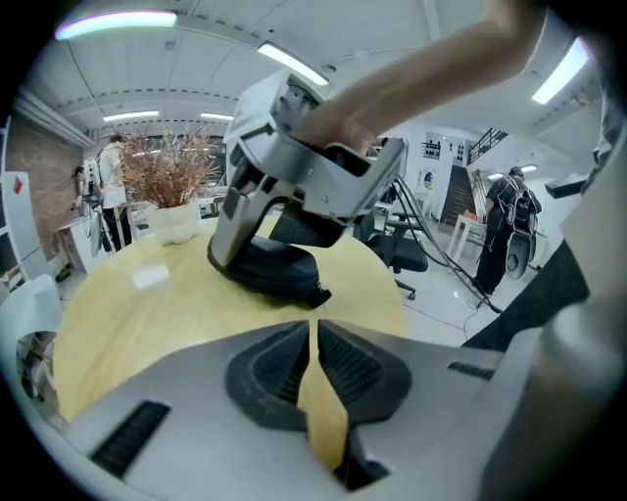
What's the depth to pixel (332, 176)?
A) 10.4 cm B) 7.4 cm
A)
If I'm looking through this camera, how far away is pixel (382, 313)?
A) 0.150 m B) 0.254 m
A)
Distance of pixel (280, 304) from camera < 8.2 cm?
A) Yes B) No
B)
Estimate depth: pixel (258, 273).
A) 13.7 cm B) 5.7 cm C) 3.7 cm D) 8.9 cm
A)
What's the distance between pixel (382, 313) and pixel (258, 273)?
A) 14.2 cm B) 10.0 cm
A)
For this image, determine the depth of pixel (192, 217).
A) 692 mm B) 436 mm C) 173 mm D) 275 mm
D)
